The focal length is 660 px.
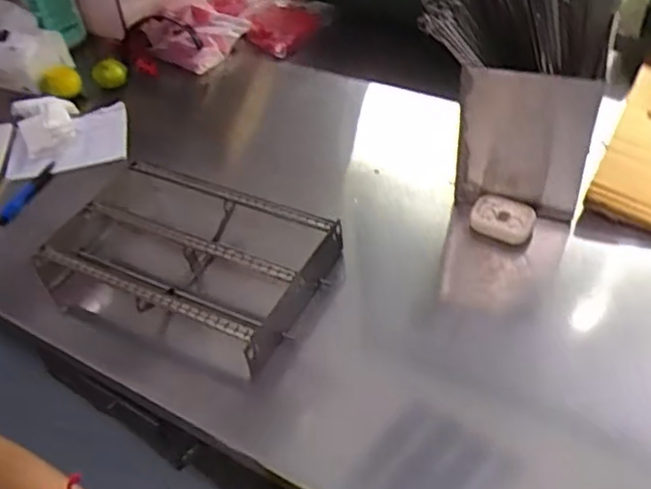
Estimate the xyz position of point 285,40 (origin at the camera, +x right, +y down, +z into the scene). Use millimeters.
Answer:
(-73, -372, 1209)

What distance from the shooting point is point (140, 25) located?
1210 mm

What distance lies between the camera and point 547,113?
74.5 cm

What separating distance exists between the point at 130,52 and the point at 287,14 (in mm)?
298

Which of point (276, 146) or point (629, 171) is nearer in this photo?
point (629, 171)

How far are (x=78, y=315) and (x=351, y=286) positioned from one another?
1.376 feet

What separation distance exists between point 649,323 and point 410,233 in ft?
2.690

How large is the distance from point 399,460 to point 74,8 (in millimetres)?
1007

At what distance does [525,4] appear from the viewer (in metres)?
0.707

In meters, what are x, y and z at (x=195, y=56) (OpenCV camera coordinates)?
(-0.225, -0.326, 1.152)

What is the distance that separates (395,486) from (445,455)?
4.19 inches

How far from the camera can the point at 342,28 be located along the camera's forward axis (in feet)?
3.501

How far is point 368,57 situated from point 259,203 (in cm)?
35.4

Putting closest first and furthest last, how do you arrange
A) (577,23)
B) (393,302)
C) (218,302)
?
1. (577,23)
2. (218,302)
3. (393,302)

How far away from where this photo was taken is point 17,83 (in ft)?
3.788

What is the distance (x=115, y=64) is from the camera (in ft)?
3.714

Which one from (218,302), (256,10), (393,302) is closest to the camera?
(218,302)

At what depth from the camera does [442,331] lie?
1.169 meters

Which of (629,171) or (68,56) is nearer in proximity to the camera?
(629,171)

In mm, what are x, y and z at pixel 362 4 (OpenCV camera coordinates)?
(58, -372, 1028)

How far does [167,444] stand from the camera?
0.938 metres

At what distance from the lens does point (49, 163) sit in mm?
1015
